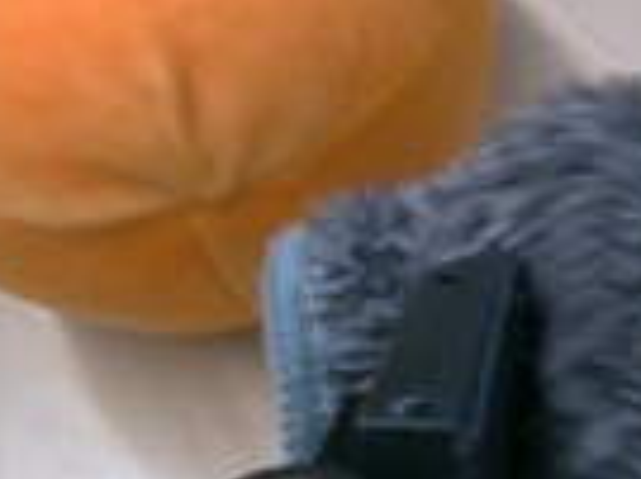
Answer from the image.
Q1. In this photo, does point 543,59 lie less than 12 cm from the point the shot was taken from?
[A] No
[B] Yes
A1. [A] No

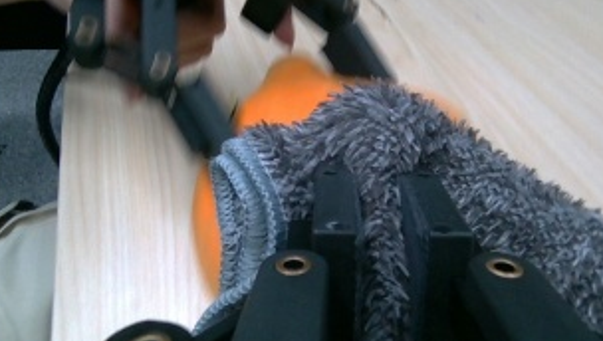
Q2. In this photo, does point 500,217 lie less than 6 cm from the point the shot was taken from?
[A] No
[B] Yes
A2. [A] No

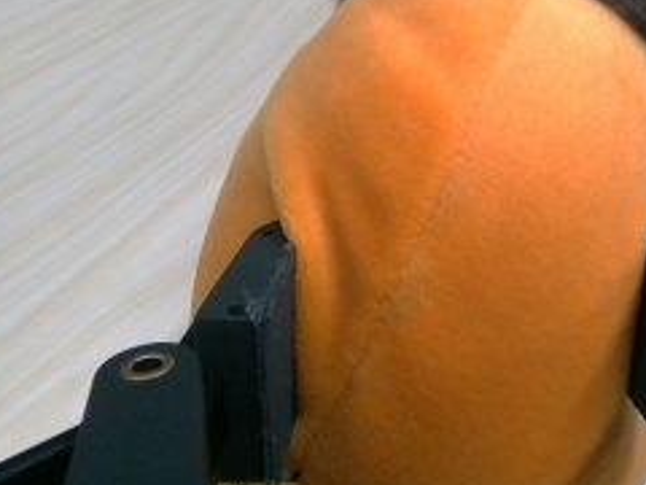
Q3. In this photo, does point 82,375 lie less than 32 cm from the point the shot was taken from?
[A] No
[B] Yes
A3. [B] Yes

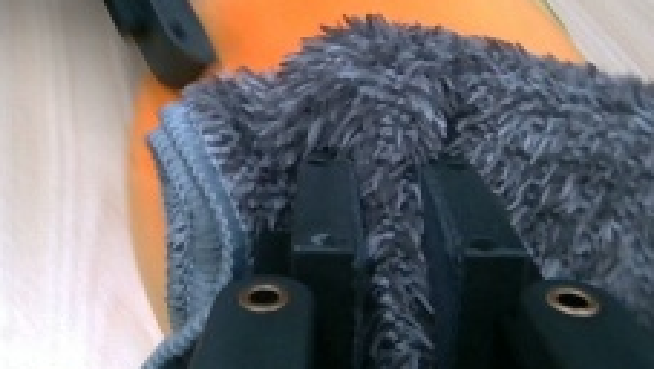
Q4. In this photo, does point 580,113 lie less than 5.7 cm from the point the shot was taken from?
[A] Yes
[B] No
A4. [B] No

